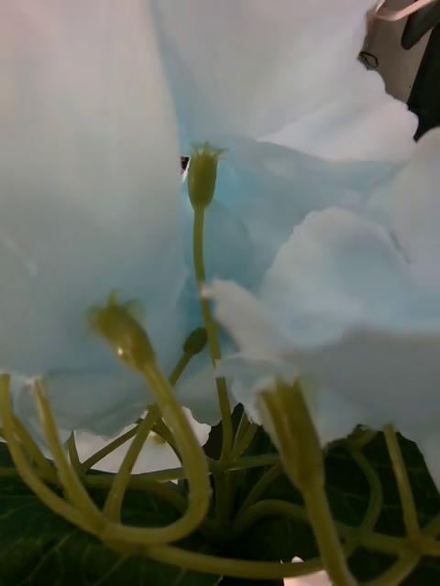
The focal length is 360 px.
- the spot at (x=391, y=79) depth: 2413 mm.
